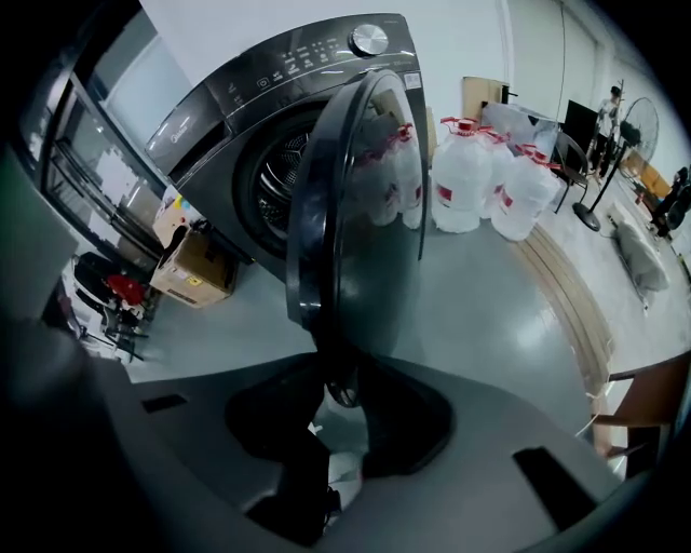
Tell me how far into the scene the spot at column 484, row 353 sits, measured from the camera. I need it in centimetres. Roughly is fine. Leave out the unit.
51
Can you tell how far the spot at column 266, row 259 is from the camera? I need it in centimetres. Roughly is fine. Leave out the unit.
51
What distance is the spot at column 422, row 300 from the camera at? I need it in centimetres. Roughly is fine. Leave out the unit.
69
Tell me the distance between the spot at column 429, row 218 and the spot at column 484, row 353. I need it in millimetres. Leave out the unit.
747
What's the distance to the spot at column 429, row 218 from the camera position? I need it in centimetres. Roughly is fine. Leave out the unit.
86
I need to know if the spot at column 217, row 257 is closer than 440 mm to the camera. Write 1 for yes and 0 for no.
0
